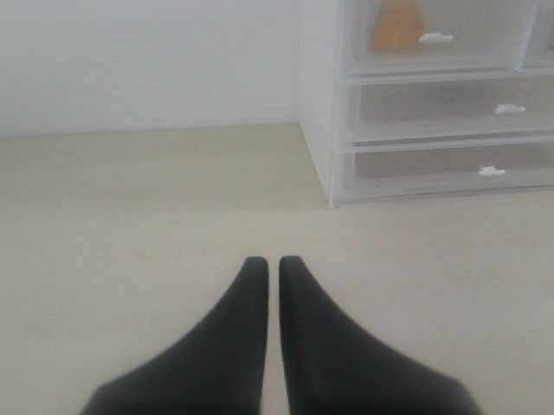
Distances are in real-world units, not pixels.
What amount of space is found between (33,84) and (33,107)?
0.037 metres

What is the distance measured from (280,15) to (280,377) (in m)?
0.589

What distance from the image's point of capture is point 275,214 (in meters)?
0.472

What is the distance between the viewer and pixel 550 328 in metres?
0.342

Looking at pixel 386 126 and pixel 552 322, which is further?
pixel 386 126

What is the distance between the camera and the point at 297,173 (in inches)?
21.71

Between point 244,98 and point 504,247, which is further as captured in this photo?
point 244,98

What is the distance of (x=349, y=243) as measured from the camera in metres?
0.431

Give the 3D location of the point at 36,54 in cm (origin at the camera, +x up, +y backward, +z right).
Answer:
(18.9, -60.6, -33.6)

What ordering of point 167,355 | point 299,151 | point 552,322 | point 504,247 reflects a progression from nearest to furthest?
point 167,355
point 552,322
point 504,247
point 299,151

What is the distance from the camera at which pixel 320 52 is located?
475mm

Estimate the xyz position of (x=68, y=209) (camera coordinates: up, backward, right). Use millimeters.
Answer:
(-24, -478, -230)

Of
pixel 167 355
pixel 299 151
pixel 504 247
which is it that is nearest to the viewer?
pixel 167 355

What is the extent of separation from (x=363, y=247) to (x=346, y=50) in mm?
192

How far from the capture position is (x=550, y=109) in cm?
45.0

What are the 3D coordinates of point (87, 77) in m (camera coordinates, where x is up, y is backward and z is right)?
(0.163, -0.630, -0.275)

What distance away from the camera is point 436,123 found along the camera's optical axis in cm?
45.2

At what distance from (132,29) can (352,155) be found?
0.364 metres

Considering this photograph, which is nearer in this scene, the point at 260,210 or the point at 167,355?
the point at 167,355

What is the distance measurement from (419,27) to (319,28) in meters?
0.114

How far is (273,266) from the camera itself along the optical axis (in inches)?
4.19

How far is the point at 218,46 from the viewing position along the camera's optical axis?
61.6 centimetres

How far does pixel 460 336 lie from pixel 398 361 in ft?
1.007
